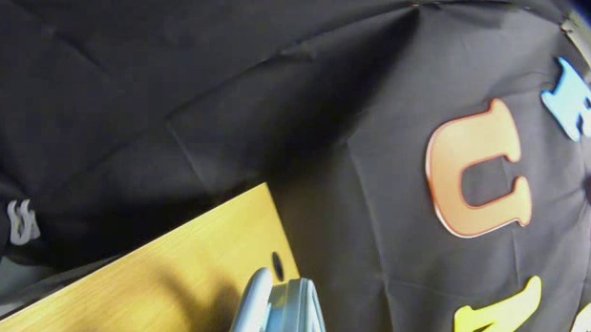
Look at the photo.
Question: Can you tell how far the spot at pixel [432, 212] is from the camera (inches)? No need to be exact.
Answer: ~24 inches.

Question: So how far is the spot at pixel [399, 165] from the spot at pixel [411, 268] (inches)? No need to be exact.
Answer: ~10 inches.

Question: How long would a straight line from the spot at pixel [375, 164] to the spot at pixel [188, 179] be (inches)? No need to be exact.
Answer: ~16 inches.

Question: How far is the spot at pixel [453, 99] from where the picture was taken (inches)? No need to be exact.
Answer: ~24 inches.

